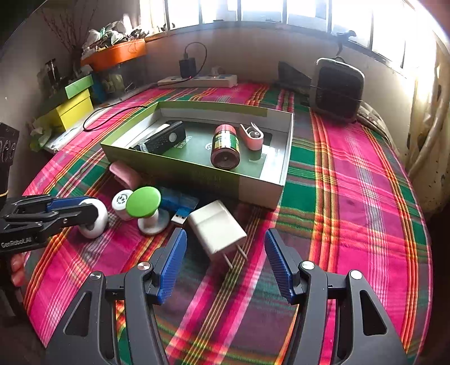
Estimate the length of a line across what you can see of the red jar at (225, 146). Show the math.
Actual size: about 2.9 cm
Endpoints: (212, 145), (239, 148)
Size in pixels = sqrt((239 - 212)^2 + (148 - 145)^2) = 27 px
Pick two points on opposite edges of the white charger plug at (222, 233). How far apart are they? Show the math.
Actual size: about 3.2 cm
Endpoints: (202, 246), (238, 224)
Size in pixels = sqrt((238 - 202)^2 + (246 - 224)^2) = 42 px
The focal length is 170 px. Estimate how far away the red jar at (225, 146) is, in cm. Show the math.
Distance = focal length * actual size / size in pixels = 170 * 2.9 / 27 = 18.3 cm
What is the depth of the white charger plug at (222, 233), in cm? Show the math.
Distance = focal length * actual size / size in pixels = 170 * 3.2 / 42 = 13.0 cm
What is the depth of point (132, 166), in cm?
19.5
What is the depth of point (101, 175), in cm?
20.5
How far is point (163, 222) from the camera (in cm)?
15.0
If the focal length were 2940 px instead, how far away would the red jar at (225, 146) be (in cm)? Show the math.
Distance = focal length * actual size / size in pixels = 2940 * 2.9 / 27 = 315.8 cm
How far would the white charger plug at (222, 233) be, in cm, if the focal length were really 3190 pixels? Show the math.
Distance = focal length * actual size / size in pixels = 3190 * 3.2 / 42 = 243.0 cm
